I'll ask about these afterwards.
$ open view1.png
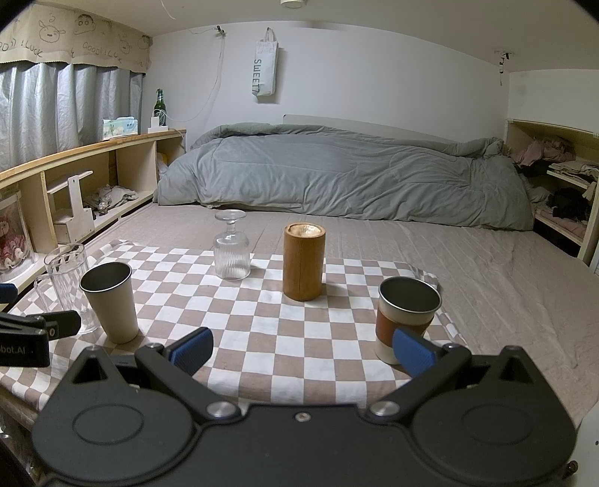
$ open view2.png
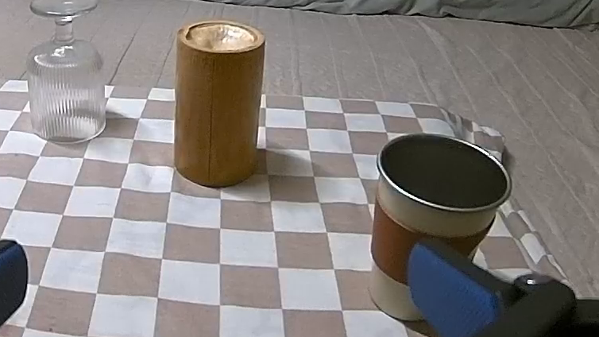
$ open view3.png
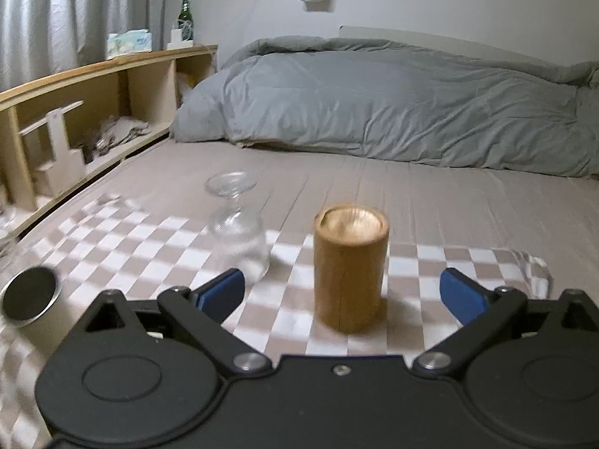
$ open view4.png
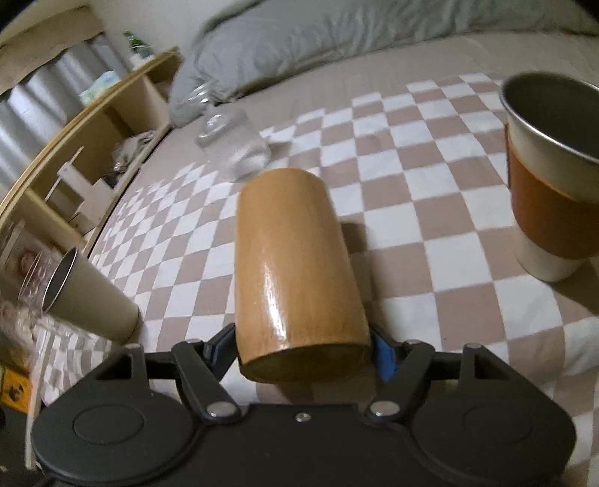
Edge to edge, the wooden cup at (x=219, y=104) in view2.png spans 6.6 centimetres.
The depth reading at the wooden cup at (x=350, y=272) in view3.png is 26.6 centimetres.
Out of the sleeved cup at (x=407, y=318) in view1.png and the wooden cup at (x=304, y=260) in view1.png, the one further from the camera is the wooden cup.
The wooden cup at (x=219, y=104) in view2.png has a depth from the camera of 44.7 centimetres.
